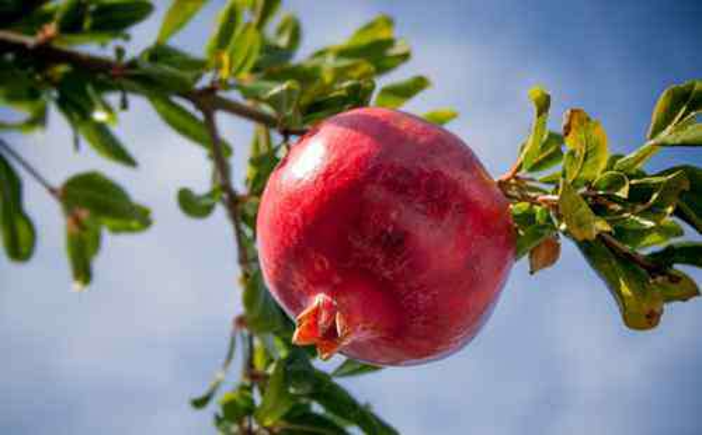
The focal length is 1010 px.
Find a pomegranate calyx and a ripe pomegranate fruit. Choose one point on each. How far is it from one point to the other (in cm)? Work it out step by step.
Pomegranate calyx: pixel (322, 327), depth ≈ 30.8 cm
Ripe pomegranate fruit: pixel (383, 237), depth ≈ 29.9 cm
Difference across the image ≈ 3.3 cm
Depth difference = 30.8 - 29.9 = 0.9 cm
Total distance = √(difference across the image² + depth difference²) = √(3.3² + 0.9²) = 3.4 cm
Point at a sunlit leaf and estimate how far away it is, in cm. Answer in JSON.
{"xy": [626, 285], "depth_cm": 34.1}
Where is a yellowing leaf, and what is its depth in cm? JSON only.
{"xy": [584, 148], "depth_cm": 33.2}
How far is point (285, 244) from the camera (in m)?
0.312
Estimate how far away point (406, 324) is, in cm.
31.1
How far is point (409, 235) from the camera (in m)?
0.300
